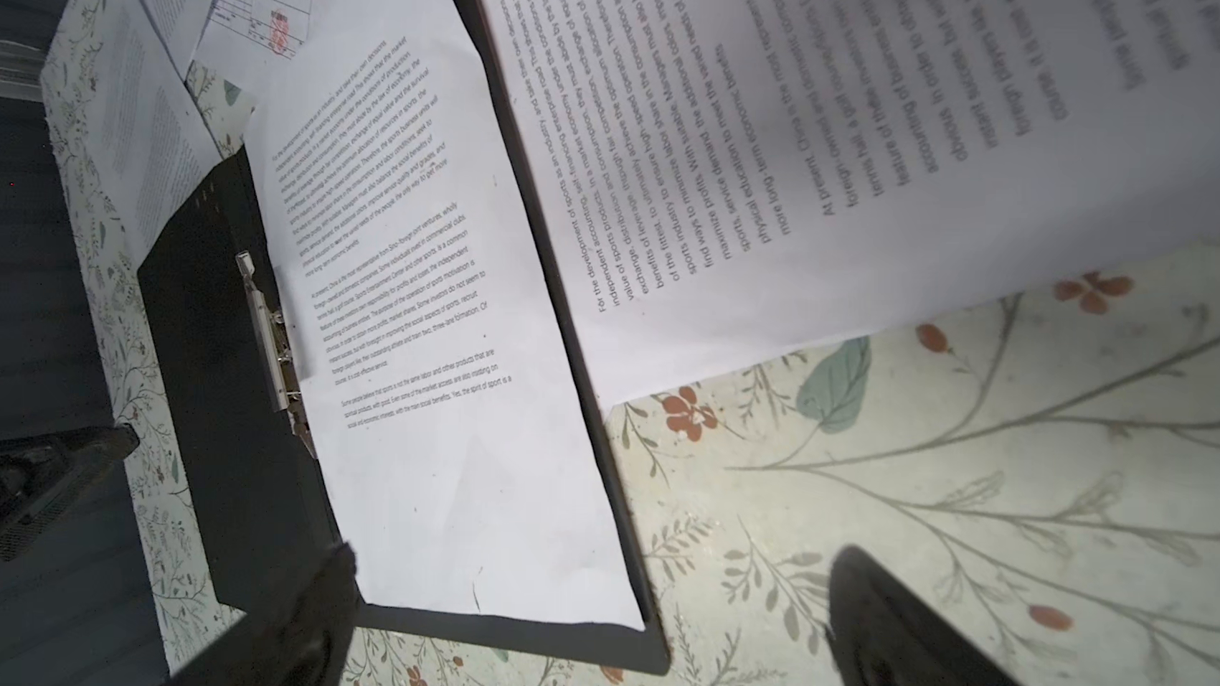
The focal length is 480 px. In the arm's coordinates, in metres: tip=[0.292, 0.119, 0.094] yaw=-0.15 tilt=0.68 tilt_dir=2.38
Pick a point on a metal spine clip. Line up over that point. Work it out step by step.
Metal spine clip: pixel (280, 377)
Spot straight below the gripper: (726, 436)
Gap right in the image: about -0.282 m
Gap up in the image: about -0.016 m, after correcting for the viewing angle (in raw pixels, the point is above the landing spot)
Image right, in the arm's axes = (cos(yaw), sin(yaw)) = (cos(-0.15), sin(-0.15)) = (0.989, -0.149)
Image up, in the arm's axes = (-sin(yaw), cos(yaw)) = (0.149, 0.989)
Move = gap right * image right + gap up * image up = -0.282 * (0.989, -0.149) + (-0.016) * (0.149, 0.989) = (-0.281, 0.026) m
Target = tip + move = (0.292, 0.119) + (-0.281, 0.026) = (0.011, 0.145) m
Length of the move = sqrt((-0.281)^2 + 0.026^2) = 0.282 m
Lined up before moving (within 0.02 m)? 0.282 >= 0.02, so no
